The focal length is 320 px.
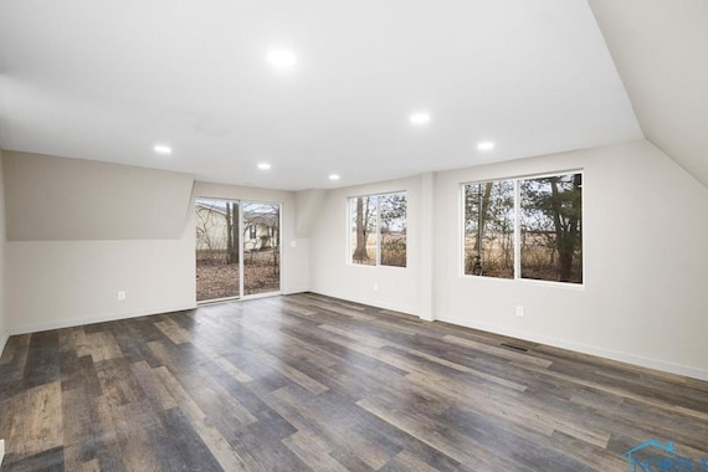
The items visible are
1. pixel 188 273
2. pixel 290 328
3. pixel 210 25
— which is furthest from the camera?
pixel 188 273

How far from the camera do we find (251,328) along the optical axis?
4.56 meters

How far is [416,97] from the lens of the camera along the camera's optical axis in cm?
224

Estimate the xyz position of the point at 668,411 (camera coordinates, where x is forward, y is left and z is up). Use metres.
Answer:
(2.39, -2.39, -1.33)

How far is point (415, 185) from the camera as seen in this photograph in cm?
528

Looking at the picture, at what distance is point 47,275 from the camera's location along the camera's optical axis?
14.8 ft

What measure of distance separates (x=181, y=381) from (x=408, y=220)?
3.82m

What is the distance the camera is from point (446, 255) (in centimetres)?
480

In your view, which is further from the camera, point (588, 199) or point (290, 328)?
point (290, 328)

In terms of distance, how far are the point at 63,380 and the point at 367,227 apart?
4.63 m

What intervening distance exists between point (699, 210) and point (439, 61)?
9.83 feet

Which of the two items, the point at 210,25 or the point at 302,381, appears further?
the point at 302,381

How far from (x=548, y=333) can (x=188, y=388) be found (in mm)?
3897

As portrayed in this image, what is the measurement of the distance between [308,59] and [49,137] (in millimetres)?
3216

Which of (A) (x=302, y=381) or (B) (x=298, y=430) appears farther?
(A) (x=302, y=381)

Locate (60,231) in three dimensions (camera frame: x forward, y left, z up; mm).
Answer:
(4518, 4035, 62)

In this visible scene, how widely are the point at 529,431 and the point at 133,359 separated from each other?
3.76 m

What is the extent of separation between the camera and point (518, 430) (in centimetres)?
217

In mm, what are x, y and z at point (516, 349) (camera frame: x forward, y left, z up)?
(3645, -1863, -1302)

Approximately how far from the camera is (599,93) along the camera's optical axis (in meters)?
2.12

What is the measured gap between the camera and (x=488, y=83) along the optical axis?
202 centimetres

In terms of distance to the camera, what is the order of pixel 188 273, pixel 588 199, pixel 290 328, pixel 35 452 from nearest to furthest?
pixel 35 452, pixel 588 199, pixel 290 328, pixel 188 273

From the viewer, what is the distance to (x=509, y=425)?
87.8 inches
